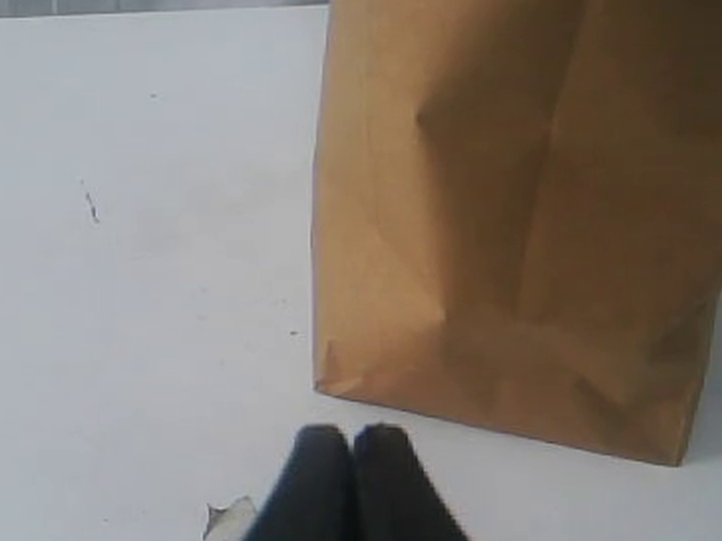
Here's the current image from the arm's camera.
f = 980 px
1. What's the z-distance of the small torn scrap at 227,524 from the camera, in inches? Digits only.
12.7
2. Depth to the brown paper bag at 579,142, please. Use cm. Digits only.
29.2
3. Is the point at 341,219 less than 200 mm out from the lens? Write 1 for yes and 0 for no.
0
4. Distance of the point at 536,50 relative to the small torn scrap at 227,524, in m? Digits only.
0.178
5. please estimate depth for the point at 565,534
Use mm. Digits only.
333
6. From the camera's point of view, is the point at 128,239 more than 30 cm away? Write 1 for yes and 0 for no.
1
